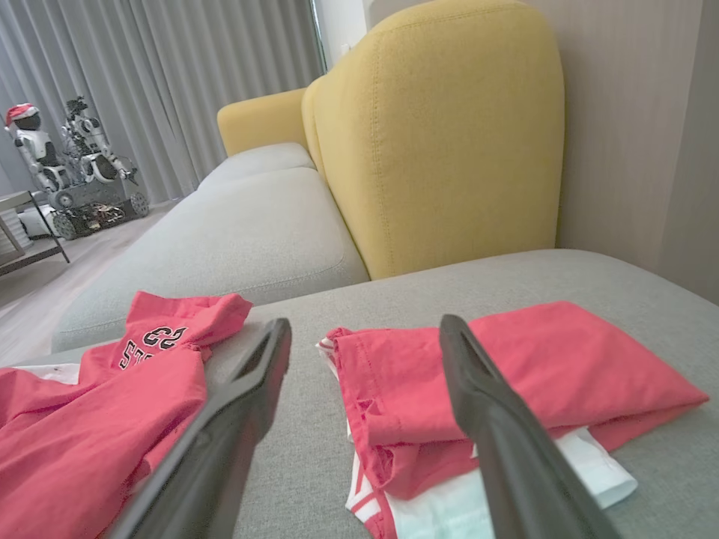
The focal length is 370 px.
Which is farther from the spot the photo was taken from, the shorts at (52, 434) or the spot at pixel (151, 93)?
Farther: the spot at pixel (151, 93)
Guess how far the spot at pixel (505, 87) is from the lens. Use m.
Depth: 0.496 metres.
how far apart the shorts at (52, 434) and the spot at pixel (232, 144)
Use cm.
They're about 284.3 centimetres apart.
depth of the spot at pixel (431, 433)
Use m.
Looks like 0.189 metres.
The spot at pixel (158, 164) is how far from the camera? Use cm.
Roughly 347.5 centimetres from the viewpoint.
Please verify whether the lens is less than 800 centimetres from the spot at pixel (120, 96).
yes
